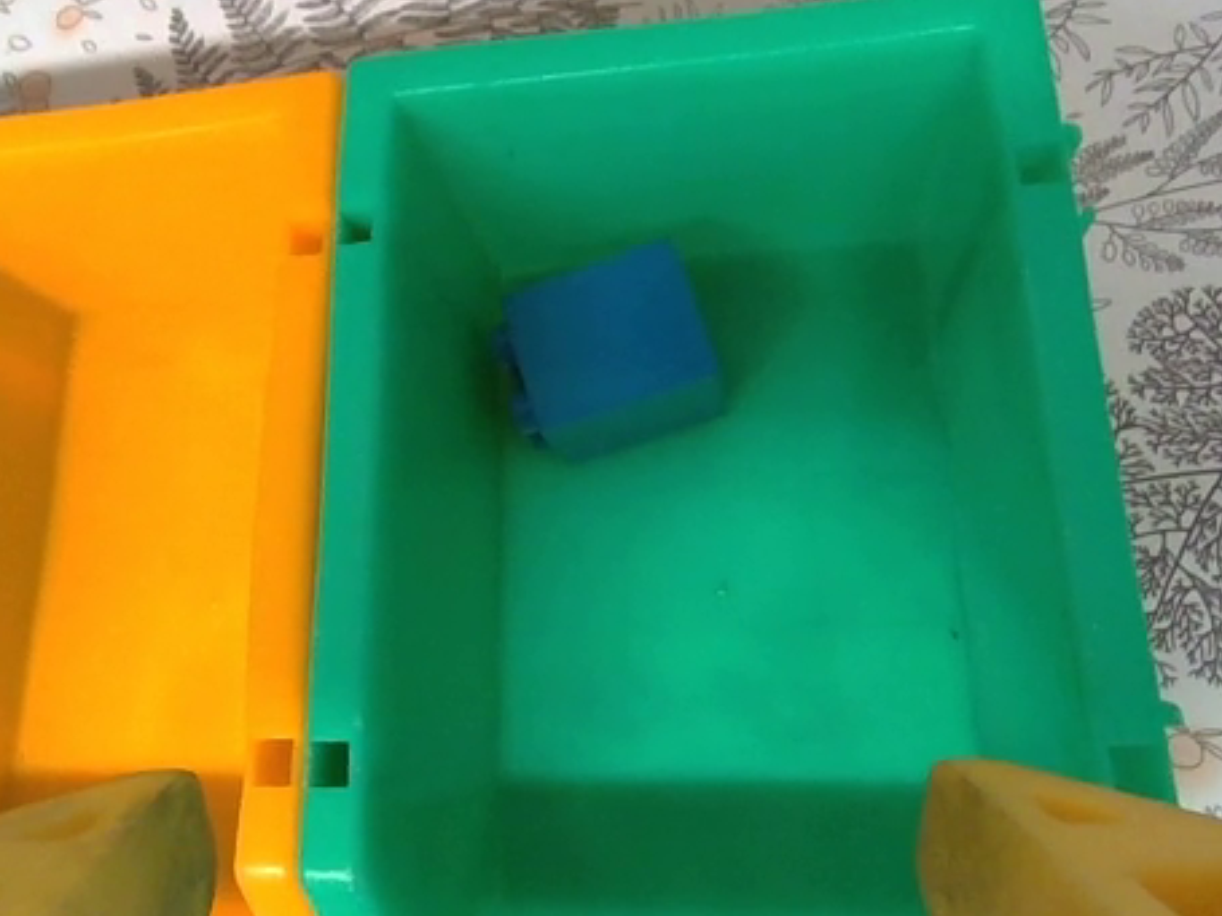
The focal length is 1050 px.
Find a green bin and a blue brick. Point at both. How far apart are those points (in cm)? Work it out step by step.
Green bin: pixel (680, 55), depth ≈ 17.8 cm
Blue brick: pixel (608, 347), depth ≈ 21.3 cm
Gap across the image ≈ 4.9 cm
Depth gap = 21.3 - 17.8 = 3.5 cm
Total distance = sqrt(gap across the image^2 + depth gap^2) = sqrt(4.9^2 + 3.5^2) = 6.0 cm
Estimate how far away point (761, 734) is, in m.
0.217
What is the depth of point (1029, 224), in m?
0.158
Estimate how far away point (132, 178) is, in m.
0.210
